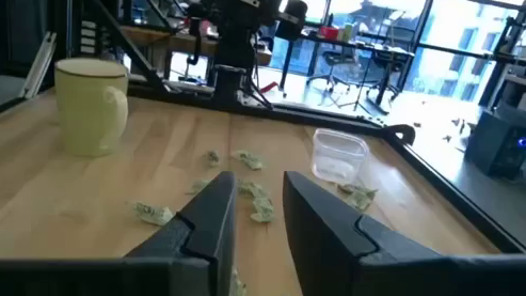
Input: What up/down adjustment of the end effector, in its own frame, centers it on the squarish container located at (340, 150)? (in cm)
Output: down: 15.8 cm
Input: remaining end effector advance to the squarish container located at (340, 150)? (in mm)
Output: 389 mm
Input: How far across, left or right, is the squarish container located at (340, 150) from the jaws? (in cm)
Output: right: 15.2 cm
